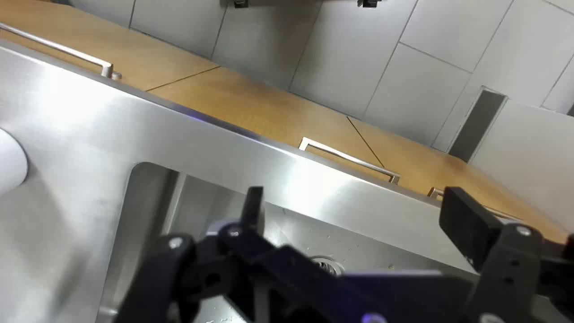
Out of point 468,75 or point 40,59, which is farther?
point 468,75

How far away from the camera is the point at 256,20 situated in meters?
1.252

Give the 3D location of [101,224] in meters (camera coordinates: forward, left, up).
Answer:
(0.458, 0.262, -0.085)

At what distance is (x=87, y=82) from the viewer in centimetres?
39.6

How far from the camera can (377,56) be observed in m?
1.333

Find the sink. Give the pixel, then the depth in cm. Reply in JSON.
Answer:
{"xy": [143, 202], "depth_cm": 50.6}

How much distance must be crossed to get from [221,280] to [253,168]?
1.059ft

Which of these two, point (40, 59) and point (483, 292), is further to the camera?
point (40, 59)

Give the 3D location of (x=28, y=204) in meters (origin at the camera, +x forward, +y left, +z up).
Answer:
(0.448, 0.355, -0.057)

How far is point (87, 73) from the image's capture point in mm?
411

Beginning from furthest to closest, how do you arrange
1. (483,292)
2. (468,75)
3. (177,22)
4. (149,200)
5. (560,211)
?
(468,75) > (177,22) > (560,211) > (149,200) > (483,292)

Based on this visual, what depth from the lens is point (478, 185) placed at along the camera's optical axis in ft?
3.410

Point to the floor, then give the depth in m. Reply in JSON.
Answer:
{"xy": [358, 45], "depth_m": 1.314}

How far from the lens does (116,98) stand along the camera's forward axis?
0.402 meters

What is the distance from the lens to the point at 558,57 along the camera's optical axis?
1.371 metres

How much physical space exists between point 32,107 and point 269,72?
3.236ft

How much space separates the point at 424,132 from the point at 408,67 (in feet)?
0.939

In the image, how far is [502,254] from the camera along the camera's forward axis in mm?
95

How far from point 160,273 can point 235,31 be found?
1.295 meters

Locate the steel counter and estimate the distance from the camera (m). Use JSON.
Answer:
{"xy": [76, 121], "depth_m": 0.411}
